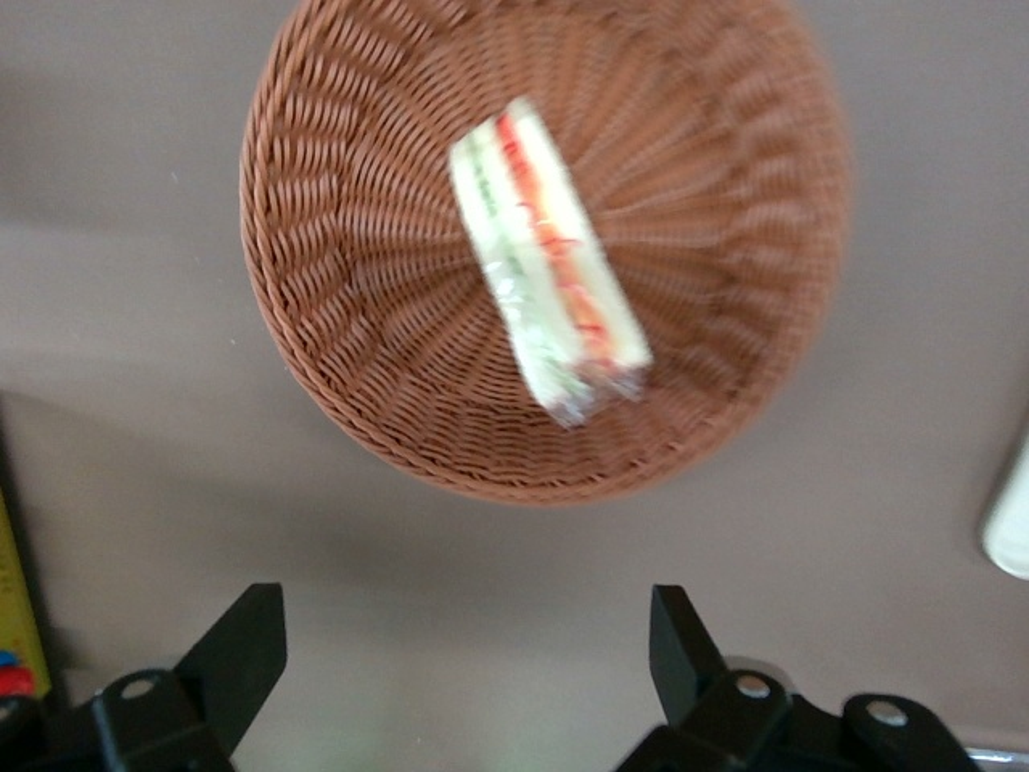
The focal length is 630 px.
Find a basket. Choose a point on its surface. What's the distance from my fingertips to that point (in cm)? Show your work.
Where the fingertips would meet: pixel (472, 594), depth ≈ 16.3 cm
Basket: pixel (354, 372), depth ≈ 36.0 cm
Forward = object depth - fingertip depth = 36.0 - 16.3 = 19.7 cm
Right of the fingertips ≈ -8.3 cm
Down from the fingertips ≈ -6.5 cm
Total distance = sqrt(forward^2 + right^2 + down^2) = sqrt(19.7^2 + (-8.3)^2 + (-6.5)^2) = 22.3 cm
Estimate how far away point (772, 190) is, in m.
0.313
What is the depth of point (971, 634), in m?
0.442
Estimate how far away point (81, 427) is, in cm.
42.1
